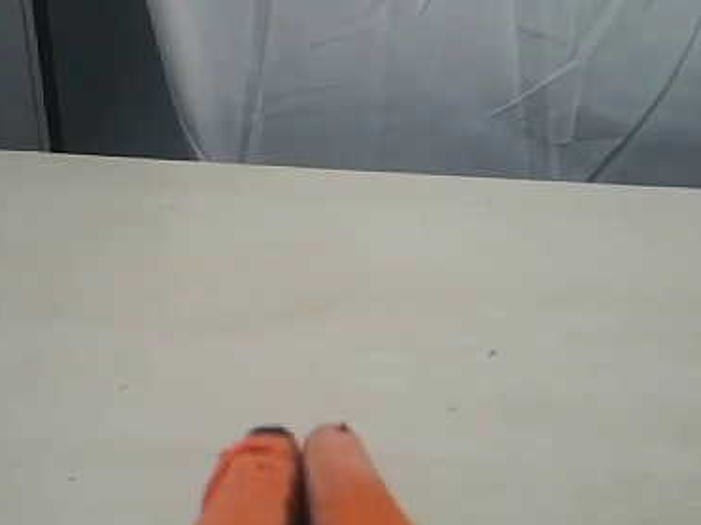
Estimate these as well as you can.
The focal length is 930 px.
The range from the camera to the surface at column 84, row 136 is 1082 millimetres.
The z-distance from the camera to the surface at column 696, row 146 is 773 millimetres.
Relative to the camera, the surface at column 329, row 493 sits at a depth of 97 millimetres.
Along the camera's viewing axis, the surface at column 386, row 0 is 728 millimetres out.
